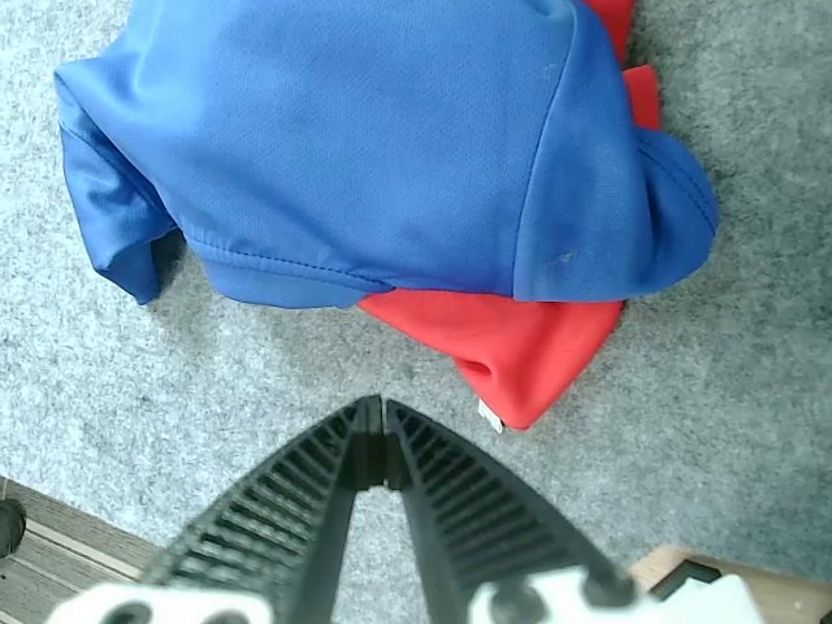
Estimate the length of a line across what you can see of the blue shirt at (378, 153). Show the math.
Real span ≈ 26.8 cm
Edges: (65, 153), (690, 153)
Span in the image = 690 - 65 = 625 px
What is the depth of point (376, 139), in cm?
19.7
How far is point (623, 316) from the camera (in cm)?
24.7
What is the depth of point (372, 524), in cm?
28.7
